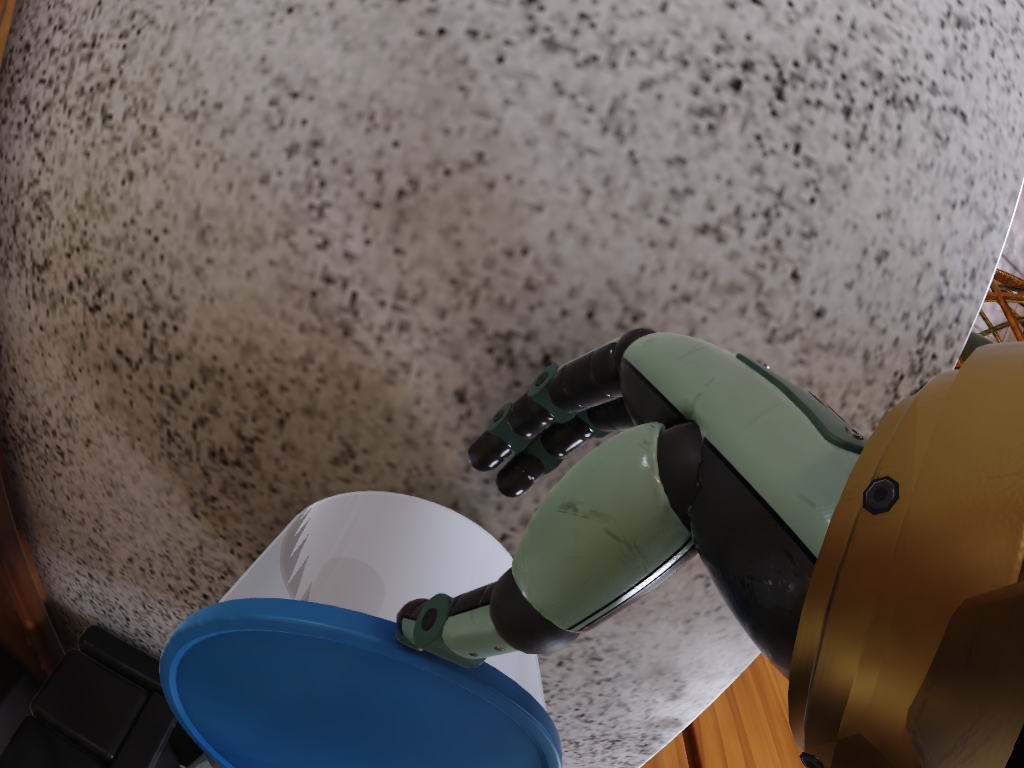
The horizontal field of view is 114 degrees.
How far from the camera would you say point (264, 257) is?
0.17m

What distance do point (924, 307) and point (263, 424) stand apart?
0.941 ft

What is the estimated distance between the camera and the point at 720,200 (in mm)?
160

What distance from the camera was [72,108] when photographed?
0.482 feet

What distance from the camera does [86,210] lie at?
16.5 cm

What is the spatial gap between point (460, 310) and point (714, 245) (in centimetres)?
9.3

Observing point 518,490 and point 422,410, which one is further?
point 422,410

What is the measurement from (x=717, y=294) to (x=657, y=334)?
0.08 metres

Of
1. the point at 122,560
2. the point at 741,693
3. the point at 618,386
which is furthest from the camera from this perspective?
the point at 741,693

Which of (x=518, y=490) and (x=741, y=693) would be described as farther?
(x=741, y=693)

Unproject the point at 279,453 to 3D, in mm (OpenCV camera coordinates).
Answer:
(-100, 30, 206)

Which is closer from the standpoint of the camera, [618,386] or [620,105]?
[618,386]

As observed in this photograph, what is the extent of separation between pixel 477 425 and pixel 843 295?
15.3 centimetres

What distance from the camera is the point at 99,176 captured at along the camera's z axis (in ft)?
0.53

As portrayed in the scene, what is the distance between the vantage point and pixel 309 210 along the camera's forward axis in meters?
0.17

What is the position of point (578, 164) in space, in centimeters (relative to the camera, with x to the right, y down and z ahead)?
(2.2, -7.2, 15.9)

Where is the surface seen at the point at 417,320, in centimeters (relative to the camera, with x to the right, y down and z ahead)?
(-3.4, -2.3, 18.2)

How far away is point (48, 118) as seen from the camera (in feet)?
0.48

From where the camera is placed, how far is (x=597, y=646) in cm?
24.5

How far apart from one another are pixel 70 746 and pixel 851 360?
19.47 inches

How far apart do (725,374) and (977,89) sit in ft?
0.69

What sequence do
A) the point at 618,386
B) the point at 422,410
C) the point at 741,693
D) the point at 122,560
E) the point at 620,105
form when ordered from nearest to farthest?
the point at 618,386
the point at 620,105
the point at 422,410
the point at 122,560
the point at 741,693

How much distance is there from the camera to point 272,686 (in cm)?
13.4
